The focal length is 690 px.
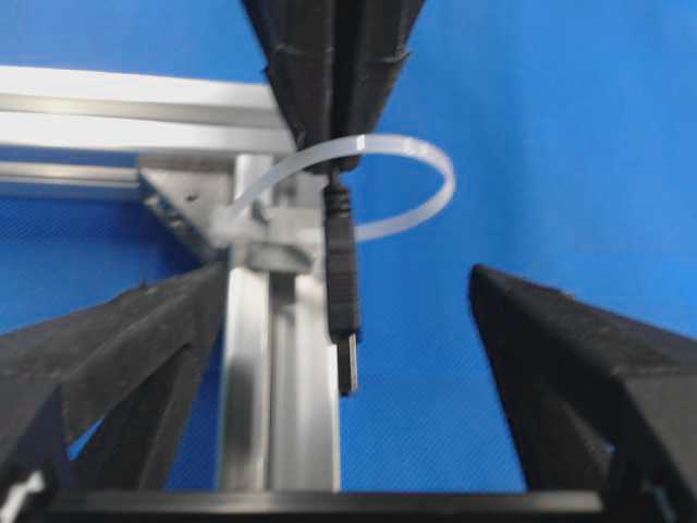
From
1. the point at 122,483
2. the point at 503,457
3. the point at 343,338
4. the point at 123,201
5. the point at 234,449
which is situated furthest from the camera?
the point at 123,201

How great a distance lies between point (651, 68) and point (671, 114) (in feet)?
0.087

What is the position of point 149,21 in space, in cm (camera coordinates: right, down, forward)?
(-7.2, -9.2, 26.9)

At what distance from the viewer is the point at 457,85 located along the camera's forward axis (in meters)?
0.276

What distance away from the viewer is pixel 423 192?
9.71 inches

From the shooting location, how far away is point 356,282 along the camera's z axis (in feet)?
0.500

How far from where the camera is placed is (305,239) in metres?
0.189

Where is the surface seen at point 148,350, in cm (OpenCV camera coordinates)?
(-2.9, 1.4, 10.7)

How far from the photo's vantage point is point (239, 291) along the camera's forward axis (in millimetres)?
189

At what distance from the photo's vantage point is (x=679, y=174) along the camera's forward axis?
0.270m

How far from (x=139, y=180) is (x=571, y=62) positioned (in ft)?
0.618

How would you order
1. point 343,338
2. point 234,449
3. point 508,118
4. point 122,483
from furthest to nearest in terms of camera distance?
point 508,118 > point 234,449 > point 343,338 > point 122,483

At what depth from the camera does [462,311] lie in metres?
0.225

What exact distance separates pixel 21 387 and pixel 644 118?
0.887 feet

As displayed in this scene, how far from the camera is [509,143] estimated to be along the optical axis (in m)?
0.265

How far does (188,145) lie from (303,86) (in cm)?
6.5

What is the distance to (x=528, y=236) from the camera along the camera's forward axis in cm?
24.4

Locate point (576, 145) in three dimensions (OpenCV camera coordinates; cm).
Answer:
(9.4, -4.3, 26.9)

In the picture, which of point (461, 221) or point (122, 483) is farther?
point (461, 221)

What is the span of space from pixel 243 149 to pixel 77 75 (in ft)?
0.188

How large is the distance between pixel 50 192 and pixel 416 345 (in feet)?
0.410

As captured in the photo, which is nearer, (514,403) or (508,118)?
(514,403)

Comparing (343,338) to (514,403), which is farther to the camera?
(343,338)
